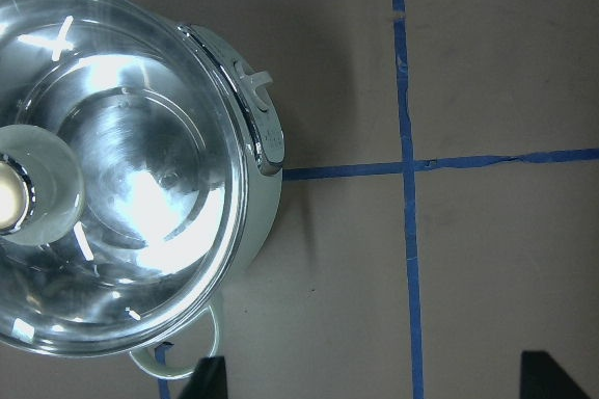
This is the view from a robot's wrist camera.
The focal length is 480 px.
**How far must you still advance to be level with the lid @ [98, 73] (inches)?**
~8.4 in

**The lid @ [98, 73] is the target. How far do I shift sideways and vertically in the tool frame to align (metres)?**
Left by 0.189 m, up by 0.122 m

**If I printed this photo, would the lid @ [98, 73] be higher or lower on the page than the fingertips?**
Higher

